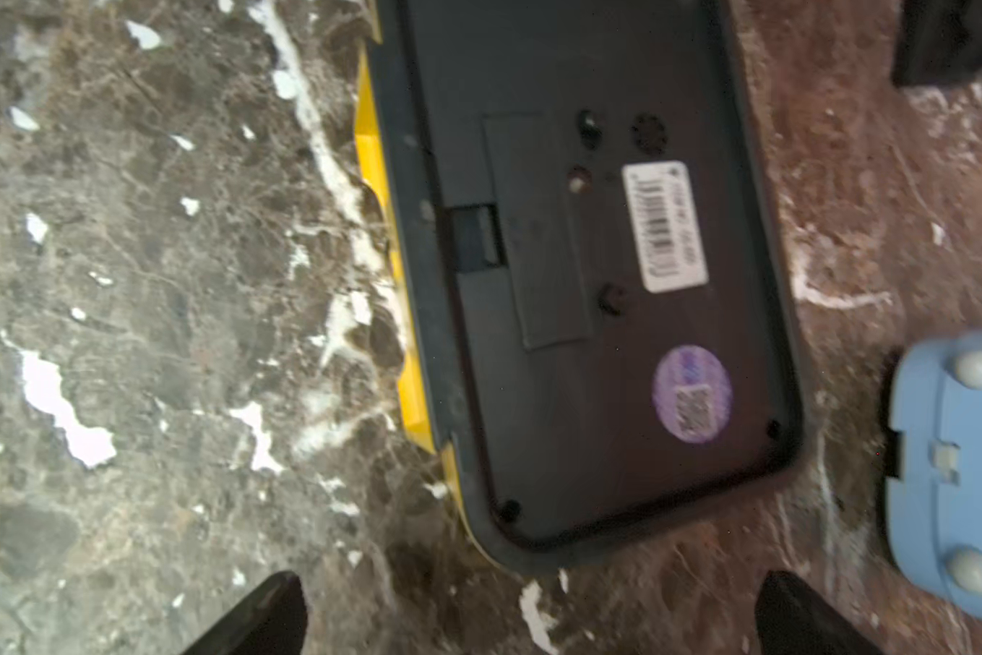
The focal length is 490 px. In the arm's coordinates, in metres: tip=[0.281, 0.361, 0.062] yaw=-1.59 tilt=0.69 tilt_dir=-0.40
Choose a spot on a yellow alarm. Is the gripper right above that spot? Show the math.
Yellow alarm: at (590, 233)
Spot straight below the gripper: (517, 577)
Error right in the picture: about 0.020 m
Error up in the picture: about 0.074 m
Picture right, in the arm's axes = (cos(yaw), sin(yaw)) = (cos(-1.59), sin(-1.59)) = (-0.019, -1.000)
Picture up, in the arm's axes = (-sin(yaw), cos(yaw)) = (1.000, -0.019)
Move = error right * picture right + error up * picture up = 0.020 * (-0.019, -1.000) + 0.074 * (1.000, -0.019) = (0.074, -0.021) m
Target = tip + move = (0.281, 0.361) + (0.074, -0.021) = (0.355, 0.340) m
Distance to move = sqrt(0.074^2 + (-0.021)^2) = 0.077 m
Lined up (within 0.02 m)? 0.077 >= 0.02, so no
